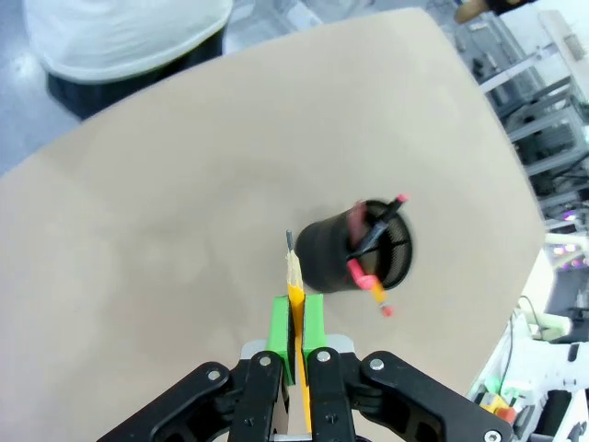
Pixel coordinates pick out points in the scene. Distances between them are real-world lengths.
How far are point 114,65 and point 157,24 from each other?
0.084m

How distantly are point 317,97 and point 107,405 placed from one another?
0.429m

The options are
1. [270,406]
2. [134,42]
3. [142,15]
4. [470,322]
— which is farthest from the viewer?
[470,322]

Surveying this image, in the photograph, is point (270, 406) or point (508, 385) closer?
point (270, 406)

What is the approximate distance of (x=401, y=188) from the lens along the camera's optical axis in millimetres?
444

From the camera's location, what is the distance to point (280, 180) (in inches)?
14.51

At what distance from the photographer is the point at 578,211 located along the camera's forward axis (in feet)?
6.004

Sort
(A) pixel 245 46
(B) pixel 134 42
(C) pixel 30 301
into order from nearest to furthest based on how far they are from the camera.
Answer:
1. (C) pixel 30 301
2. (B) pixel 134 42
3. (A) pixel 245 46

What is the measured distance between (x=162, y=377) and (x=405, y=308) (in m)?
0.304

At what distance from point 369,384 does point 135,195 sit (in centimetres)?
28.5

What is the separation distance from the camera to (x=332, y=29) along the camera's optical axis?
1.460ft

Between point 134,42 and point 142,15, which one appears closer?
point 142,15

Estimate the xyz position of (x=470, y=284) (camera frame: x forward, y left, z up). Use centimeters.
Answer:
(47.7, -27.7, -8.9)

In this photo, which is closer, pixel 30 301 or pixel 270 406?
pixel 270 406

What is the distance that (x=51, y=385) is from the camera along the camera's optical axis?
0.759 ft

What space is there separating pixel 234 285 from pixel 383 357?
245 mm

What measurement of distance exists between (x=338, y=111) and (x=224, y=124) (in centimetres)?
15.6

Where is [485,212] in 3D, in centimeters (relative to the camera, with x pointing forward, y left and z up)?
(52.4, -33.3, 2.8)

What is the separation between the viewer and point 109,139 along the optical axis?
296 mm

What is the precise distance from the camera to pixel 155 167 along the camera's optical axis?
1.027ft

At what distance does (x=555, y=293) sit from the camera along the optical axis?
227.2 cm

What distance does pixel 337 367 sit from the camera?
99mm

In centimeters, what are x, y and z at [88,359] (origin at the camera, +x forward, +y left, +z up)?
(25.5, 19.5, -12.4)
